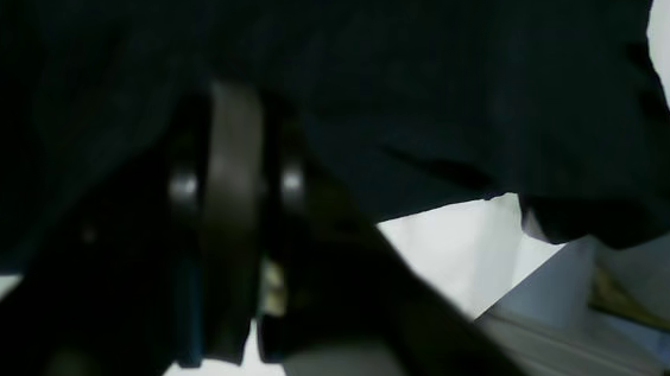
How far off is the spot at [462, 212] from the spot at [408, 221]?
[1] 6 centimetres
[2] 13 centimetres
[3] 9 centimetres
[4] 4 centimetres
[1] 6 centimetres
Which one's nearer, the spot at [40, 51] or the spot at [397, 8]?
[1] the spot at [40, 51]
[2] the spot at [397, 8]
[1] the spot at [40, 51]
How do the spot at [408, 221] and the spot at [98, 115] compare, which is closer to the camera?
[1] the spot at [98, 115]
[2] the spot at [408, 221]
[1] the spot at [98, 115]
quick q: the spot at [462, 212] under 30 centimetres from the cam?
[1] Yes
[2] No
[2] No
Which has the lower depth value, the spot at [418, 218] or the spot at [178, 37]?
[1] the spot at [178, 37]
[2] the spot at [418, 218]
[1] the spot at [178, 37]
Estimate how far the spot at [98, 115] lies from the spot at [418, 218] in the physical scene.
[1] 13 centimetres
[2] 4 centimetres
[3] 24 centimetres
[4] 7 centimetres
[3] 24 centimetres
